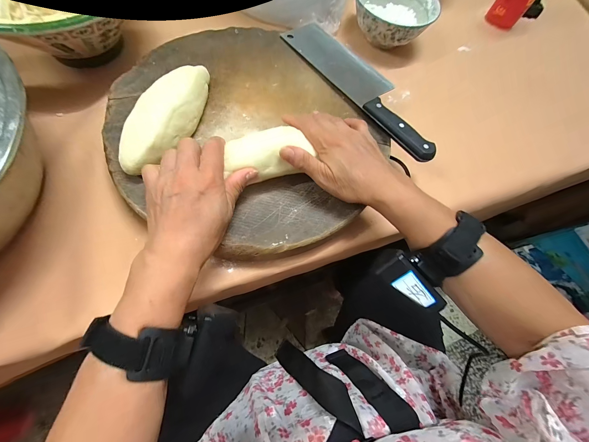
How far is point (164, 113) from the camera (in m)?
0.265
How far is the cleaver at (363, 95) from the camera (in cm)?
35.8
